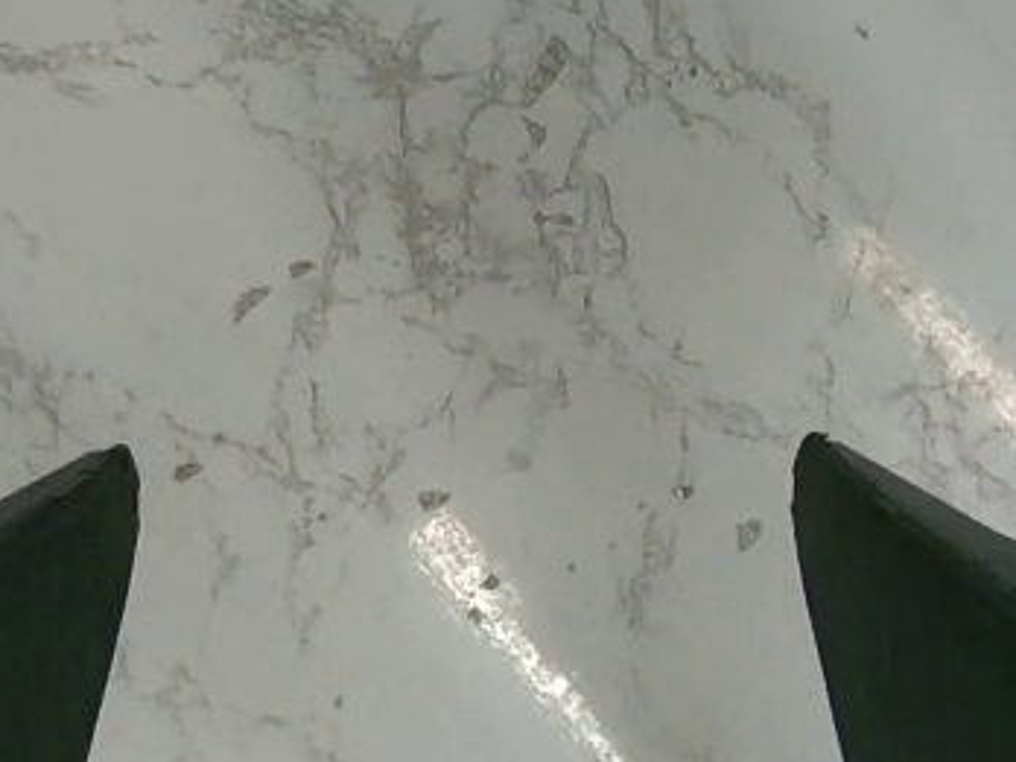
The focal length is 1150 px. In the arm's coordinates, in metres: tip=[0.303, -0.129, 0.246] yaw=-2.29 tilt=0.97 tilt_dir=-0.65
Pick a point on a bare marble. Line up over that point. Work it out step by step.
Bare marble: at (912, 103)
Where the gripper would land: (546, 438)
Gap right in the image ~ 0.122 m
Gap up in the image ~ 0.110 m
Image right, in the arm's axes = (cos(yaw), sin(yaw)) = (cos(-2.29), sin(-2.29)) = (-0.659, -0.752)
Image up, in the arm's axes = (-sin(yaw), cos(yaw)) = (0.752, -0.659)
Move = gap right * image right + gap up * image up = 0.122 * (-0.659, -0.752) + 0.110 * (0.752, -0.659) = (0.002, -0.164) m
Goal = tip + move = (0.303, -0.129) + (0.002, -0.164) = (0.305, -0.293) m
Distance to move = sqrt(0.002**2 + (-0.164)**2) = 0.164 m
Lined up to begin with (within 0.02 m)? 0.164 >= 0.02, so no
